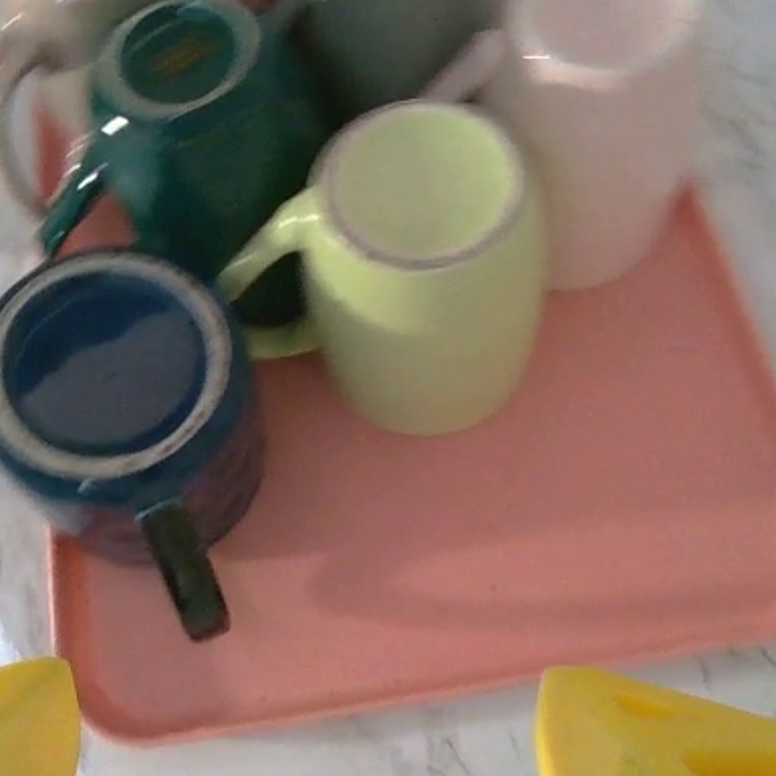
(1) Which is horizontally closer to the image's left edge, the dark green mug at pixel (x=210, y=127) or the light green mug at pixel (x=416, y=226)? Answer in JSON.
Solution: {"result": "the dark green mug"}
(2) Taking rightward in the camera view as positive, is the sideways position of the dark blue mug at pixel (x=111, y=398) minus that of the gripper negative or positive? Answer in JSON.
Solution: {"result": "negative"}
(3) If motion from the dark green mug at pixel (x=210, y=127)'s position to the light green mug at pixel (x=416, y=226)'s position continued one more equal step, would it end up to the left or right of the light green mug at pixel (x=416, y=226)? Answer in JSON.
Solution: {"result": "right"}
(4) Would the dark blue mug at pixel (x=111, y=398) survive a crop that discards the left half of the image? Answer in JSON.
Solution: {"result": "no"}
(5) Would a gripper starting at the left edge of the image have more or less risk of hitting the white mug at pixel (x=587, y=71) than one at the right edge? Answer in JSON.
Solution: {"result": "less"}
